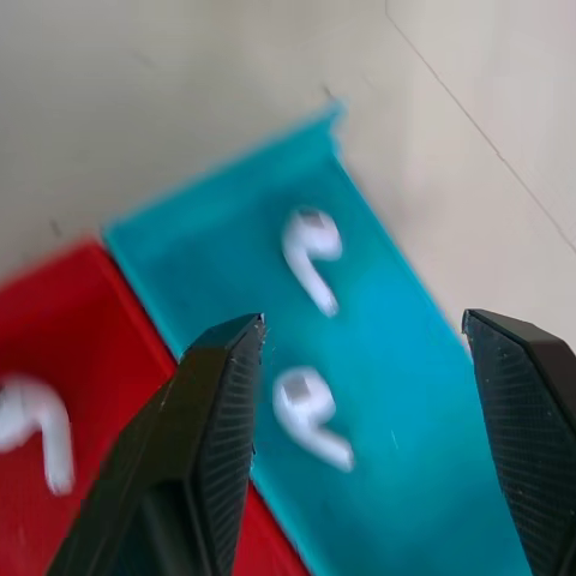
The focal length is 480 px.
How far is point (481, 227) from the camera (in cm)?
19.7
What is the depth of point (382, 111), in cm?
19.7
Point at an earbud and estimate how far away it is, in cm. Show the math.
Pixel: (305, 405)
Edge pixels: (290, 369), (324, 460)
Apparent size = √((324 − 290)² + (460 − 369)²) = 97 px
Real size ≈ 3.3 cm
Distance = focal length × real size ÷ apparent size = 480 × 3.3 ÷ 97 = 16.3 cm
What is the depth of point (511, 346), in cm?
7.9
